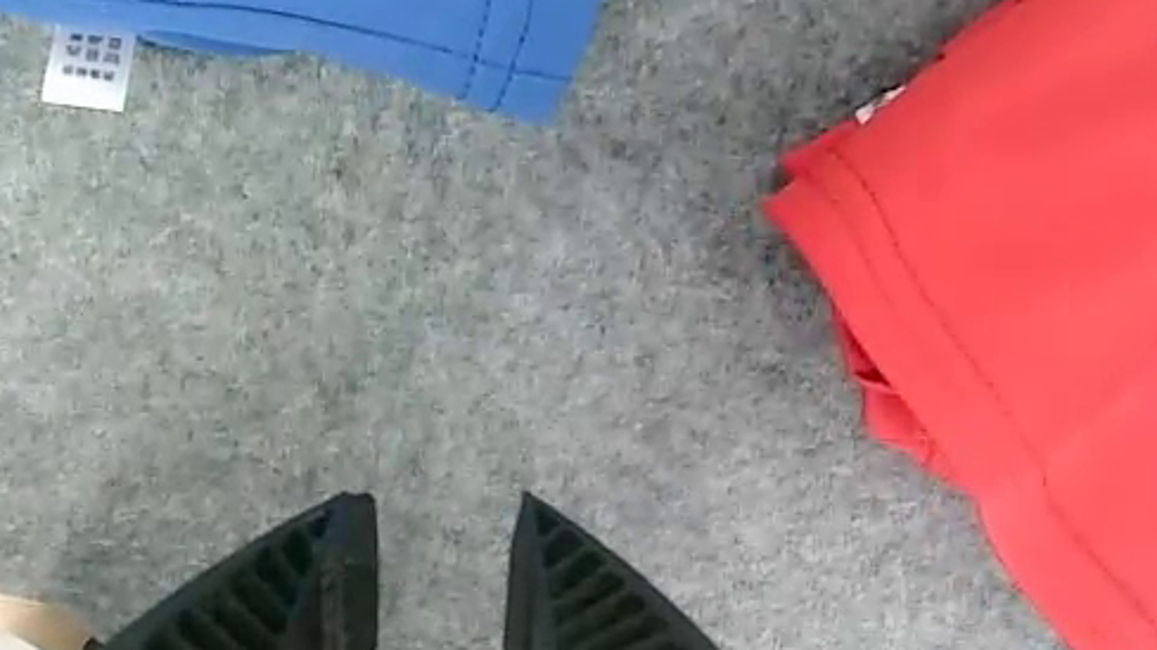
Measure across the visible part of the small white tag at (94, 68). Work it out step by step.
Physical size ≈ 1.5 cm
Opposite edges: (47, 62), (130, 73)
Apparent size = √((130 - 47)² + (73 - 62)²) = 84 px
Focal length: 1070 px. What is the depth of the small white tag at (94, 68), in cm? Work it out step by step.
Distance from the camera = focal length · physical size / apparent size = 1070 · 1.5 / 84 = 19.1 cm
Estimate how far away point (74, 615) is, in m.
0.235
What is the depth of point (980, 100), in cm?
19.7
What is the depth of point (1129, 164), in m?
0.206
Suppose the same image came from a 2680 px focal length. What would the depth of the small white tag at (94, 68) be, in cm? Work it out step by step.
Distance from the camera = focal length · physical size / apparent size = 2680 · 1.5 / 84 = 47.9 cm
